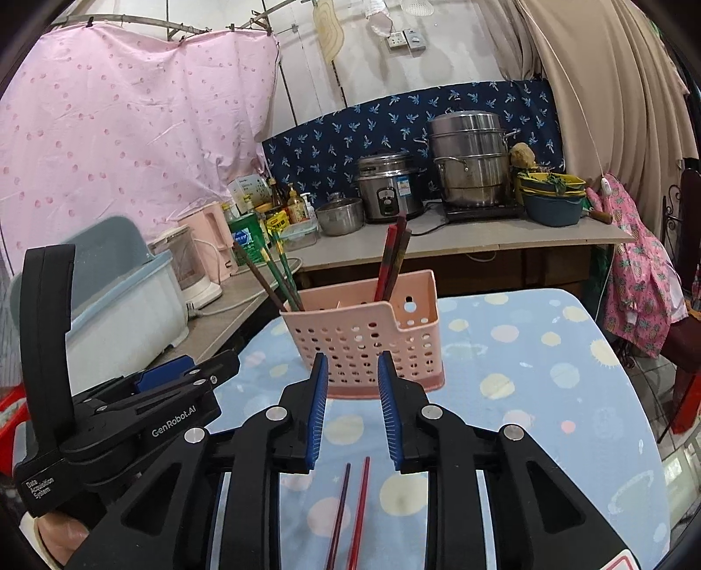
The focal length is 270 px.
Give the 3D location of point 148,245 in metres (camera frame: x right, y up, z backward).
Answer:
(-0.543, 0.130, -0.565)

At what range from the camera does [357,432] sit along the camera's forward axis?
0.304m

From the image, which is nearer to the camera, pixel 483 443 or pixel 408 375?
pixel 483 443

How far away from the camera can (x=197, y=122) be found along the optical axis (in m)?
0.829

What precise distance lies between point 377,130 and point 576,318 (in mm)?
1081

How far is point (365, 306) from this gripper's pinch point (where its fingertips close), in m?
0.160

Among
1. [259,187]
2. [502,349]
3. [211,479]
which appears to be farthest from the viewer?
[259,187]

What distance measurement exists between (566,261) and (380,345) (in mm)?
762

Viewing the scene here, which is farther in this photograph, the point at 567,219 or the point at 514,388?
the point at 567,219

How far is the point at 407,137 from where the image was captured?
1.034 meters

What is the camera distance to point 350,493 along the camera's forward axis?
232 millimetres

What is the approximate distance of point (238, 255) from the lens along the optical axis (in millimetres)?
877

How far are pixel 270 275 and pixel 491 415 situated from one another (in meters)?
0.630

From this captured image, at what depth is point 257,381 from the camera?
43.8cm

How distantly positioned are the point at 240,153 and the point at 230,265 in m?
0.637

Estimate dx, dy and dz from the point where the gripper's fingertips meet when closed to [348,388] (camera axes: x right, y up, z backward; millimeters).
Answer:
(-6, -91, -226)

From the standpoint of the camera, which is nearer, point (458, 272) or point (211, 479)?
point (211, 479)

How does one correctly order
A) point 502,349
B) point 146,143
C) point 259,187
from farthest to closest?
1. point 259,187
2. point 146,143
3. point 502,349

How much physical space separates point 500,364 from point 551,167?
3.268 feet

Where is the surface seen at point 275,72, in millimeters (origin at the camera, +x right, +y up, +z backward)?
(-413, 1199, -1055)

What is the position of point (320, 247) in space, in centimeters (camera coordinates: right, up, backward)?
(-11.0, 16.4, -93.6)

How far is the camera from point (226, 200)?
1060mm

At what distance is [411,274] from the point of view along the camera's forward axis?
1.081 ft

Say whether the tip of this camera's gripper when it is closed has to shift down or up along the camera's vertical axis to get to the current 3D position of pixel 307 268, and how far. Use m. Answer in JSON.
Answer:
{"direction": "up", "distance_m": 0.113}

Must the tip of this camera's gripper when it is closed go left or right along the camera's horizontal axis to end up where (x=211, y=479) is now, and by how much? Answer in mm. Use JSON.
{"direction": "left", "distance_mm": 42}

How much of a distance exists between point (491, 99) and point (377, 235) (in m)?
0.834

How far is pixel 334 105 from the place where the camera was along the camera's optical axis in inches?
44.29
